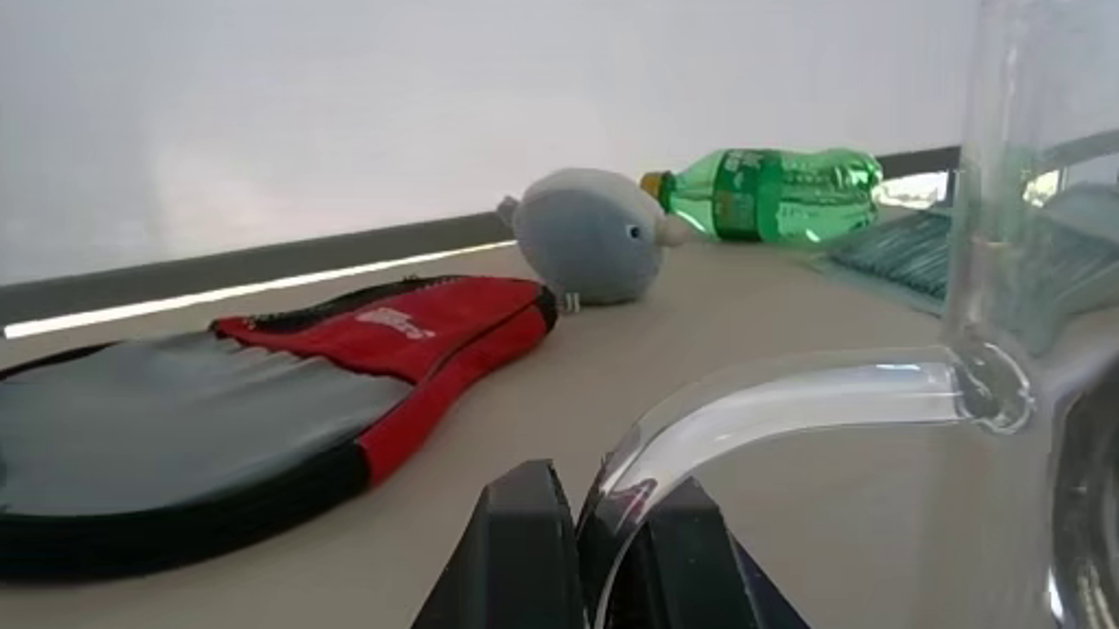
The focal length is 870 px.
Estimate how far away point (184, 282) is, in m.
0.685
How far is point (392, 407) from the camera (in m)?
0.299
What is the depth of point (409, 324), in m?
0.372
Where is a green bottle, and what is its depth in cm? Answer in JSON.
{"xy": [776, 197], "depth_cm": 56.9}
